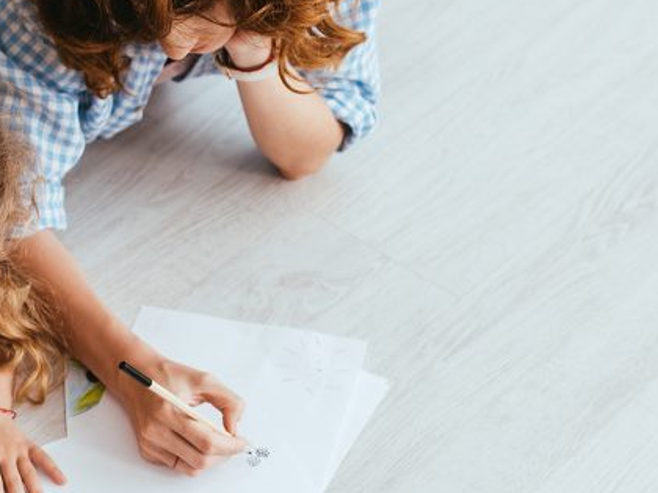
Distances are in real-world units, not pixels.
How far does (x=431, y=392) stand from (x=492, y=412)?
0.18 ft

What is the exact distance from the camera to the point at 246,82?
1.48 metres

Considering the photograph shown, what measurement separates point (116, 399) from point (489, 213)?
1.36ft

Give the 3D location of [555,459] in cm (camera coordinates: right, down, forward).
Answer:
(19, 18, 136)

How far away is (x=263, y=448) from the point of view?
53.0 inches

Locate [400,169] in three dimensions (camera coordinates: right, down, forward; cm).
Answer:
(7, -8, 160)

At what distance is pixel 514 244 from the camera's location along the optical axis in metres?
1.54

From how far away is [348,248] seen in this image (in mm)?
1520

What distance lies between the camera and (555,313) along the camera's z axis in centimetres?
148

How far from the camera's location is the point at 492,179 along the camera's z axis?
62.8 inches

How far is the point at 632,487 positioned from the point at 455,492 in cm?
15

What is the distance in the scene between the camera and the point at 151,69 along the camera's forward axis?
1.47 metres

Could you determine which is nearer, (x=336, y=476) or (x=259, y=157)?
(x=336, y=476)

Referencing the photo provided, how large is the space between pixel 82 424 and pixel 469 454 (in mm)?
324

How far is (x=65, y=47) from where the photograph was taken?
4.29 ft

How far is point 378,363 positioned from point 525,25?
19.6 inches

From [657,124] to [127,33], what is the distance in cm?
63

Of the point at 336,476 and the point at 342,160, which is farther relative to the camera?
the point at 342,160

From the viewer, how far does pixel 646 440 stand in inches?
54.4

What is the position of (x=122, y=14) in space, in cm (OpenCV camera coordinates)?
(-16, -18, 124)
